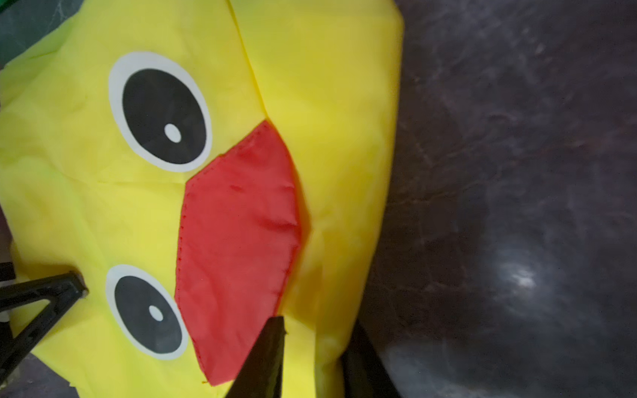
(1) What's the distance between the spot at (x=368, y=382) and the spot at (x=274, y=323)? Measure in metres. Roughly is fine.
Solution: 0.04 metres
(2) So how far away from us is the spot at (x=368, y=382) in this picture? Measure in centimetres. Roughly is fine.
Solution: 7 centimetres
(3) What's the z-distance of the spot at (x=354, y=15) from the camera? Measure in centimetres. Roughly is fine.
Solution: 8 centimetres
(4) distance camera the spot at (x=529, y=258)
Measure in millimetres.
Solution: 87 millimetres
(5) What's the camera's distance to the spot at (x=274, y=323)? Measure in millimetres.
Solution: 89 millimetres
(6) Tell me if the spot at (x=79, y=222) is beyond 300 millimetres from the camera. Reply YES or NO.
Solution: NO
